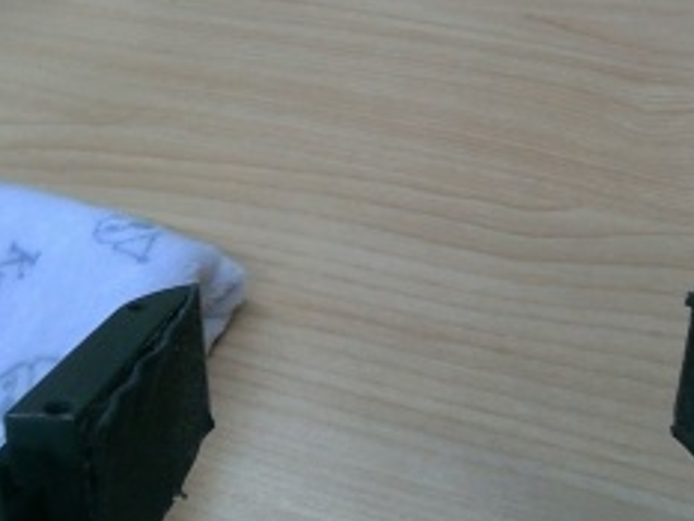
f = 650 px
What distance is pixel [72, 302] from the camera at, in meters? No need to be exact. 0.15 m
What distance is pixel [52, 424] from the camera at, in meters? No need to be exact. 0.06 m
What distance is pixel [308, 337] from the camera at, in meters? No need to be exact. 0.16 m
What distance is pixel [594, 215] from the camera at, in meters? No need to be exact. 0.17 m
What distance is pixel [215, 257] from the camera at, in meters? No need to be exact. 0.16 m
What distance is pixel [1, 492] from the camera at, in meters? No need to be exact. 0.06 m
